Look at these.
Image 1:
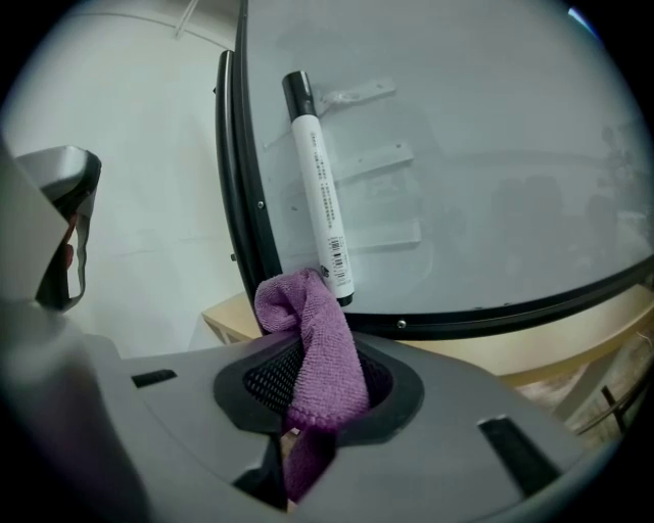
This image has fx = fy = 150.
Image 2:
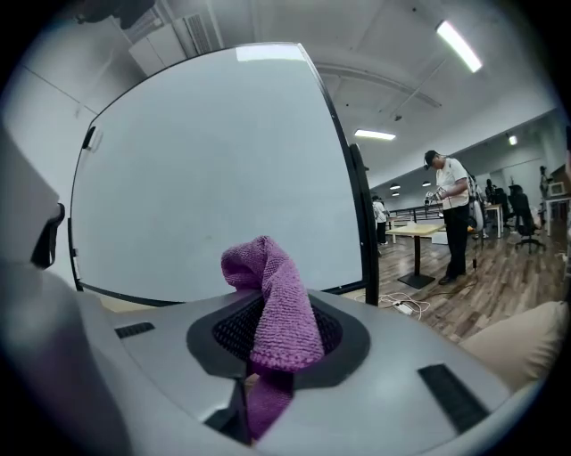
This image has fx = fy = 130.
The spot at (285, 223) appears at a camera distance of 25.0 cm.
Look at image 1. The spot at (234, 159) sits 10.8 cm from the camera.
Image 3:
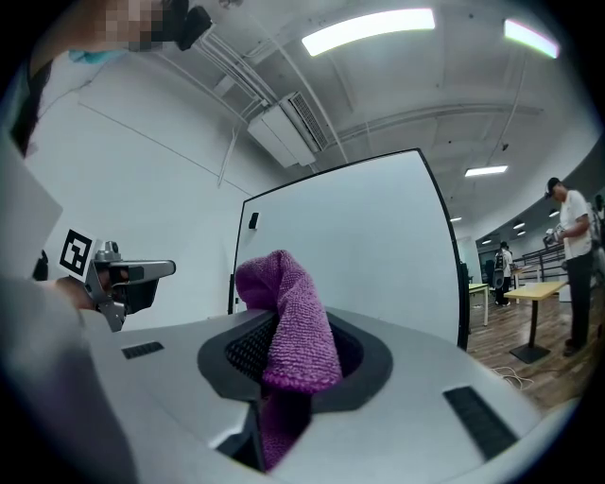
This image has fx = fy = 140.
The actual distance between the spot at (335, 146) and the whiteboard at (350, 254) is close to 260.8 cm.
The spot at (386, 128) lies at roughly 175.6 cm from the camera.
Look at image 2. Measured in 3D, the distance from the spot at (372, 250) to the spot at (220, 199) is 32.6 cm.
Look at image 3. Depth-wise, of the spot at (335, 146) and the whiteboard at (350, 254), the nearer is the whiteboard at (350, 254).
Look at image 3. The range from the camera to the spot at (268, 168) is 212.0 cm.
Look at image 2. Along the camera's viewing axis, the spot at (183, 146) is 24.0 cm out.
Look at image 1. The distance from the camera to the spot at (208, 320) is 37.0 cm.
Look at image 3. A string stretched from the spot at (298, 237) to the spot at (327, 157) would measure 265.5 cm.
